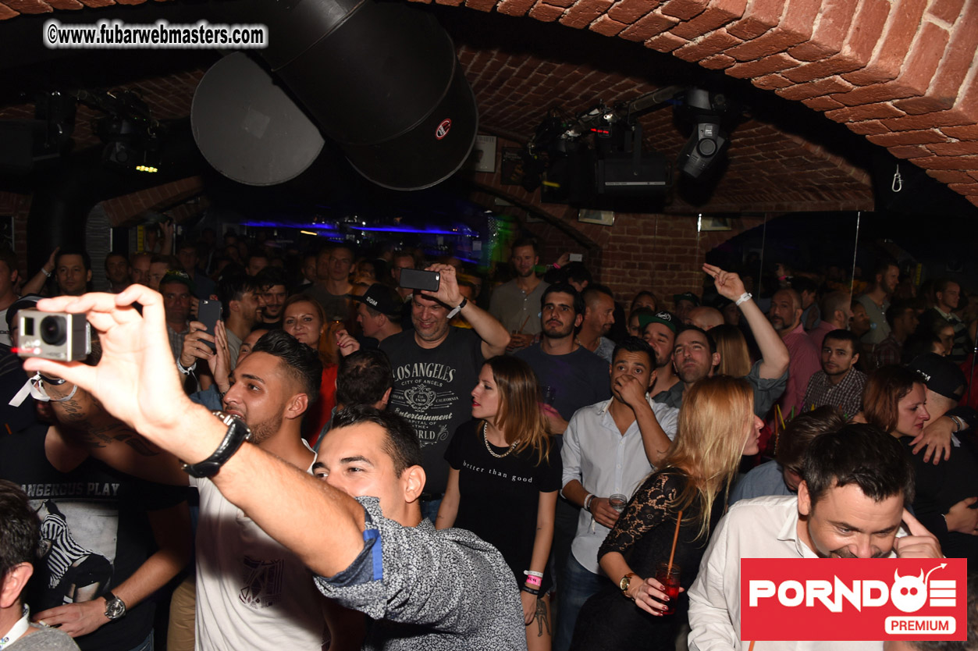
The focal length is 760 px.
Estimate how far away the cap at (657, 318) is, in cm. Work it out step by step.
Edge pixels: (638, 320), (680, 323)
True size across the view ~ 18.4 cm
Size in the image = sqrt((680 - 638)**2 + (323 - 320)**2) = 42 px
Distance from the camera = focal length * true size / size in the image = 760 * 18.4 / 42 = 333.0 cm
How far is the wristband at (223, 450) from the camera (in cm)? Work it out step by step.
Edge pixels: (238, 416), (197, 478)
True size across the view ~ 6.5 cm
Size in the image = sqrt((238 - 197)**2 + (478 - 416)**2) = 74 px
Distance from the camera = focal length * true size / size in the image = 760 * 6.5 / 74 = 66.8 cm
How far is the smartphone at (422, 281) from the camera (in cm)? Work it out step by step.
Edge pixels: (399, 277), (439, 282)
True size across the view ~ 14.5 cm
Size in the image = sqrt((439 - 399)**2 + (282 - 277)**2) = 40 px
Distance from the camera = focal length * true size / size in the image = 760 * 14.5 / 40 = 275.5 cm
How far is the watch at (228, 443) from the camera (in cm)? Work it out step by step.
Edge pixels: (238, 416), (197, 478)
True size across the view ~ 6.5 cm
Size in the image = sqrt((238 - 197)**2 + (478 - 416)**2) = 74 px
Distance from the camera = focal length * true size / size in the image = 760 * 6.5 / 74 = 66.8 cm
